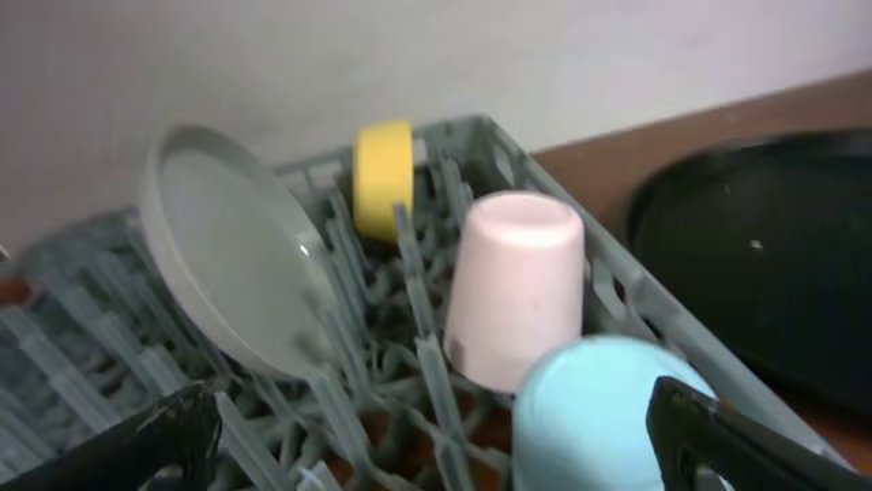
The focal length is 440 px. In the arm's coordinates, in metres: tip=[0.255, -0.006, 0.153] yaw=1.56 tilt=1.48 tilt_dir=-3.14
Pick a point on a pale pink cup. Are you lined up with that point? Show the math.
Pale pink cup: at (519, 272)
Where the gripper would land, going straight down: below the picture
Offset right in the picture ≈ 0.030 m
Offset up in the picture ≈ 0.105 m
Picture right, in the arm's axes = (cos(yaw), sin(yaw)) = (cos(1.56), sin(1.56)) = (0.011, 1.000)
Picture up, in the arm's axes = (-sin(yaw), cos(yaw)) = (-1.000, 0.011)
Move = offset right * picture right + offset up * picture up = 0.030 * (0.011, 1.000) + 0.105 * (-1.000, 0.011) = (-0.105, 0.031) m
New position = tip + move = (0.255, -0.006) + (-0.105, 0.031) = (0.150, 0.025) m
Distance to move = sqrt((-0.105)^2 + 0.031^2) = 0.109 m
Lined up (within 0.02 m)? 0.109 >= 0.02, so no
